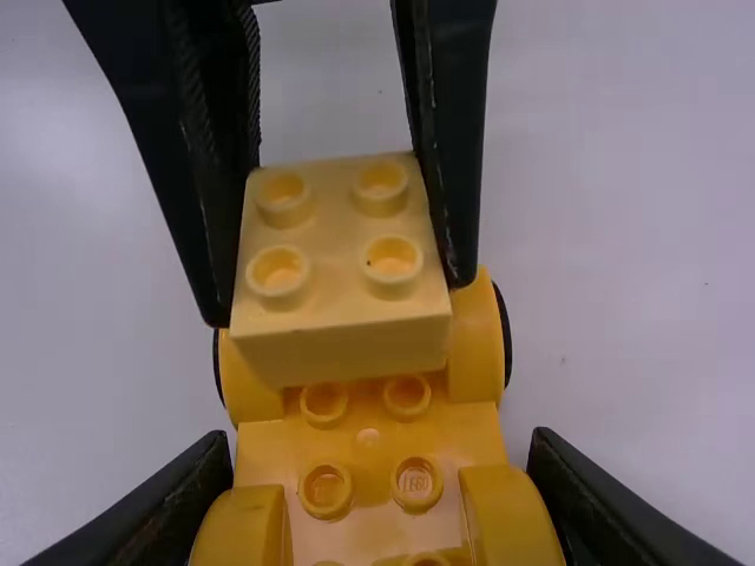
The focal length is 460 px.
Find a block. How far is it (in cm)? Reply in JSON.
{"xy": [342, 291], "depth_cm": 7.1}
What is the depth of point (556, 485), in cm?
8.0
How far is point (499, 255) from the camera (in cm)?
13.9
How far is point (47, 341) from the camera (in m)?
0.13
